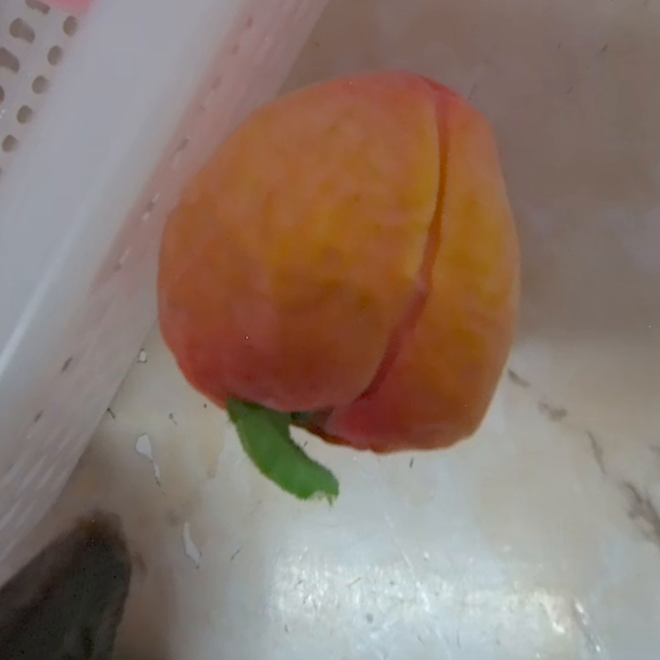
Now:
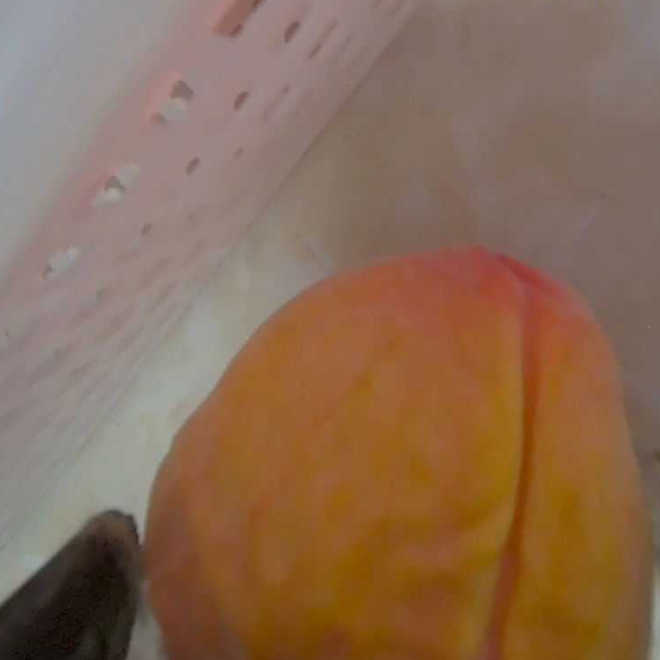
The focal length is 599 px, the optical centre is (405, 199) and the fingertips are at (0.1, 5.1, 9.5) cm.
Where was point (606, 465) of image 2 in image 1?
[490, 188]
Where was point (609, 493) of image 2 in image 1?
[493, 202]
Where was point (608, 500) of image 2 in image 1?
[492, 204]
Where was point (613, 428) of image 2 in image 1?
[494, 172]
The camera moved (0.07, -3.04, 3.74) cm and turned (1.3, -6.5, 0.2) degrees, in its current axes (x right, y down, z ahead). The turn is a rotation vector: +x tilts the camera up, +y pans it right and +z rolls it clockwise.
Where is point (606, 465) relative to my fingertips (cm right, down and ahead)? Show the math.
Same point in image 1: (490, 188)
Lens distortion: small
With the camera's turn undone = (490, 188) rotated by (-1.3, 6.5, -0.2) degrees = (561, 201)
Disparity in y = 201 - 465 = -264 px
Pixels from centre = 201 - 199 = 2 px
Depth = (focal length * move down - pixels from centre * move ahead) / disparity = (599 * (-3.04) - 2 * 3.74) / (-264) = (-1820.96 - 7.48) / (-264) = -1828.44 / (-264) = 6.9 cm
Right of the camera ~ 2.3 cm
Down from the camera ~ 2.9 cm
Offset = (right, down, depth) - fingertips = (2.3, 2.9, 6.9) - (0.1, 5.1, 9.5) = (2.2, -2.2, -2.6) cm
Is that point where the fingertips would close? no
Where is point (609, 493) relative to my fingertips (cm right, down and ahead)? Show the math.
Same point in image 1: (493, 202)
Lens distortion: small
With the camera's turn undone = (493, 202) rotated by (-1.3, 6.5, -0.2) degrees = (564, 215)
Disparity in y = 215 - 493 = -278 px
Pixels from centre = 215 - 199 = 16 px
Depth = (focal length * move down - pixels from centre * move ahead) / disparity = (599 * (-3.04) - 16 * 3.74) / (-278) = (-1820.96 - 59.84) / (-278) = -1880.8 / (-278) = 6.8 cm
Right of the camera ~ 2.3 cm
Down from the camera ~ 3.1 cm
Offset = (right, down, depth) - fingertips = (2.3, 3.1, 6.8) - (0.1, 5.1, 9.5) = (2.2, -2.0, -2.7) cm
Is that point where the fingertips would close? no
